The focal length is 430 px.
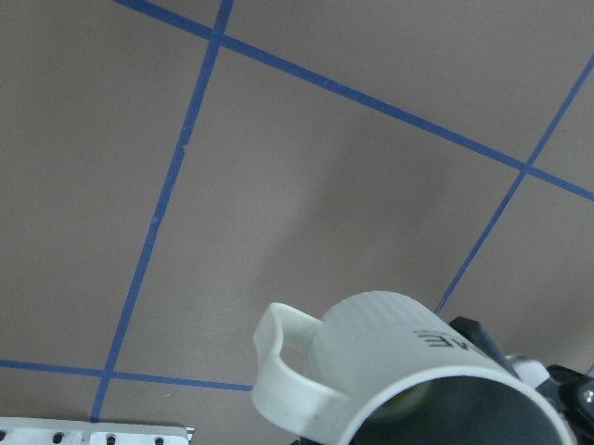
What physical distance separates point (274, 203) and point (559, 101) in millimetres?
346

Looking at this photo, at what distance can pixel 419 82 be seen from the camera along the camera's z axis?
0.44m

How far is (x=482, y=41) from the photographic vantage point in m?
0.43

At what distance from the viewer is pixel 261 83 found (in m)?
0.40

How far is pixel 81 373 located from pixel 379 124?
0.43 meters

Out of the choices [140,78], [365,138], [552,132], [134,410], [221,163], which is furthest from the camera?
[134,410]

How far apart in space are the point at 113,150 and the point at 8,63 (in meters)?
0.10

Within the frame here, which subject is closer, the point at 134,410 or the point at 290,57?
the point at 290,57

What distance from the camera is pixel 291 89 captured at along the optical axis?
0.41 metres

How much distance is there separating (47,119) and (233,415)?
43.7 cm

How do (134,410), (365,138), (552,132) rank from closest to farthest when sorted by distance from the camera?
(365,138)
(552,132)
(134,410)

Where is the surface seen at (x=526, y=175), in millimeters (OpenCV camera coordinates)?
(282, -60, 528)

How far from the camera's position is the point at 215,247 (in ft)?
1.53

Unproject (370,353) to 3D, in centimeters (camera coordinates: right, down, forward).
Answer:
(3.5, 6.1, 20.2)

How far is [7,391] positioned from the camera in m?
0.48

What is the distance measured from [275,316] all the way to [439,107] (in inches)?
12.89

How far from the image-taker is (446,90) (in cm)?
44.9

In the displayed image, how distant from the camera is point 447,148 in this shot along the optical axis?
482 millimetres

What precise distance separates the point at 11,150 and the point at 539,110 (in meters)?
0.54

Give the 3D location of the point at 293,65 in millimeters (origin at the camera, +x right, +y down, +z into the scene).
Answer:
(-3, -147, 399)

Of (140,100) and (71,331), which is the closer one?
(140,100)

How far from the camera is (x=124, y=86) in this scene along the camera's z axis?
0.37 metres

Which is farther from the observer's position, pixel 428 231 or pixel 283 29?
pixel 428 231
